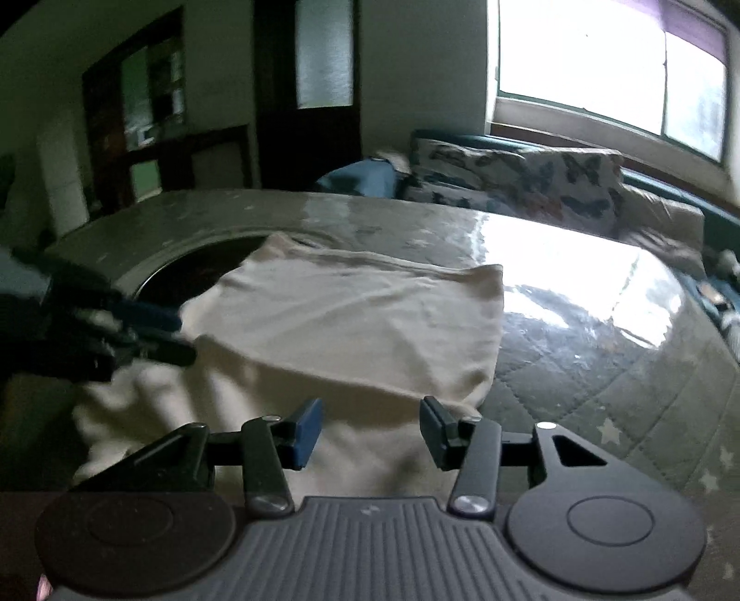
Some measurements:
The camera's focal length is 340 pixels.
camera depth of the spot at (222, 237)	46 cm.
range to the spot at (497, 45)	167 cm.
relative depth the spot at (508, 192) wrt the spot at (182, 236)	110 cm.
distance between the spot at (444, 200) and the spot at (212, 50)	230 cm.
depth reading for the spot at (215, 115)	224 cm.
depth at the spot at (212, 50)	188 cm.
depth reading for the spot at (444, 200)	159 cm.
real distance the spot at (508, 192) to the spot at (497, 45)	125 cm.
